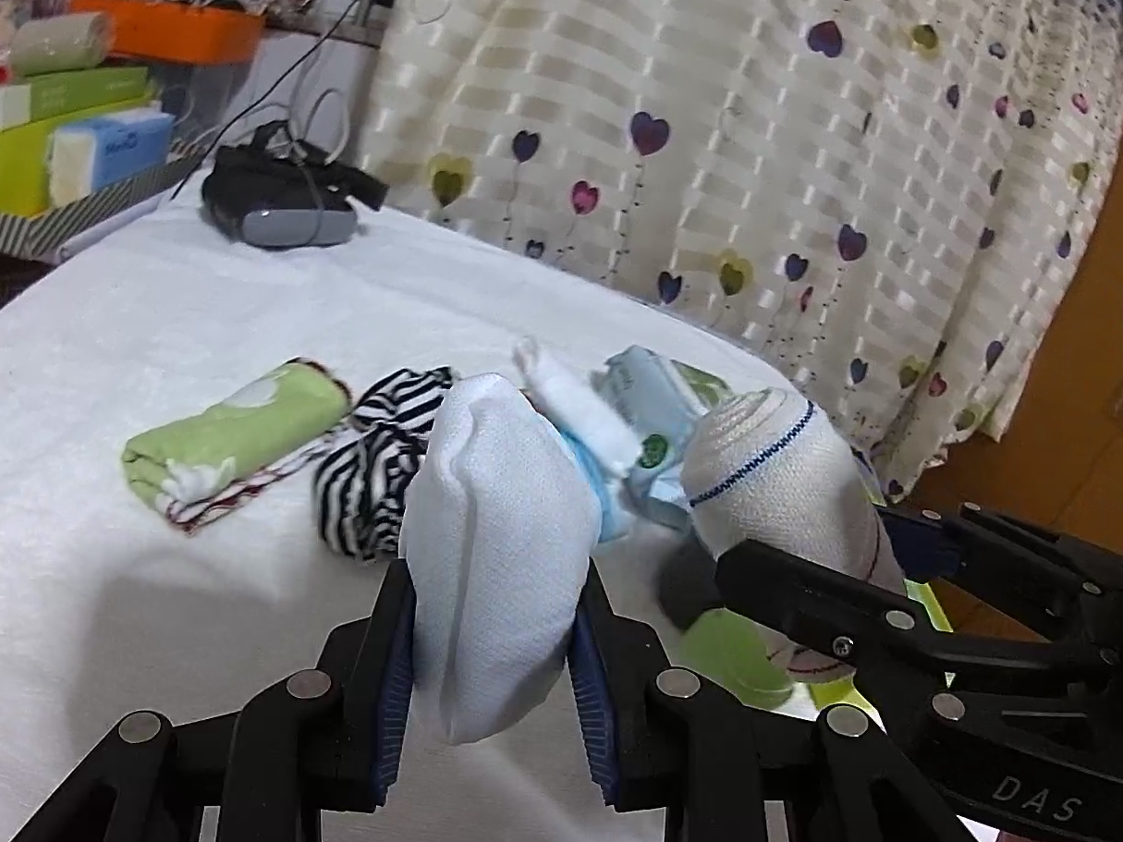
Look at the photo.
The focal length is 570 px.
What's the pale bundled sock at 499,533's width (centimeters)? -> 3 cm
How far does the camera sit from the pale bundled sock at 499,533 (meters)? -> 0.10 m
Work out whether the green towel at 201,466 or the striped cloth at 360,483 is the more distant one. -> The striped cloth
